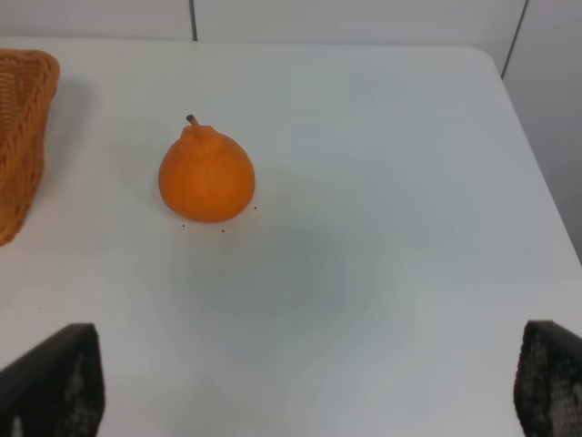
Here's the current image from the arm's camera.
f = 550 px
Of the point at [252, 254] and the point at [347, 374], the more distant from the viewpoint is the point at [252, 254].
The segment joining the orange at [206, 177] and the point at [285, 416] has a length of 18.7 cm.
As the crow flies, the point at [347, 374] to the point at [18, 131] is 30.2 cm.
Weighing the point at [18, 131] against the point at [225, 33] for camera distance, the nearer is the point at [18, 131].
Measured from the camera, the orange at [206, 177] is 43.4 cm away.
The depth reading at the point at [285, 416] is 36.7 cm.
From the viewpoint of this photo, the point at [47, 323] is 41.3 cm away.
